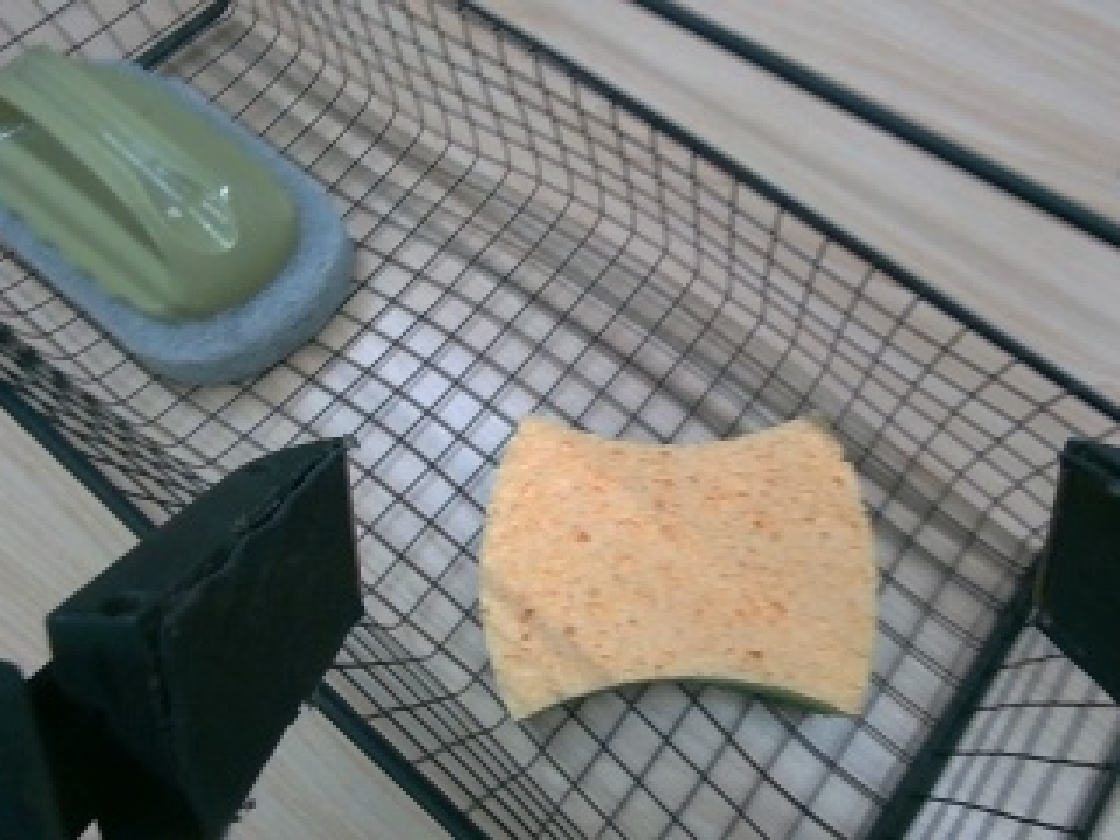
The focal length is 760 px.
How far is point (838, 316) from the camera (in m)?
0.251
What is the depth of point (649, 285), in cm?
25.7
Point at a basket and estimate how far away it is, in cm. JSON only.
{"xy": [628, 246], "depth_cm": 26.3}
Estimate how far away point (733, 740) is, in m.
0.202
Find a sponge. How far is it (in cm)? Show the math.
Pixel: (680, 565)
Endpoints: (481, 567), (876, 567)
Span in the image = 876 - 481 = 395 px
Real span ≈ 9.9 cm
Distance = focal length × real span / span in the image = 760 × 9.9 / 395 = 19.0 cm
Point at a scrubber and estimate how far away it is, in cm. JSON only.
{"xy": [145, 201], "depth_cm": 21.4}
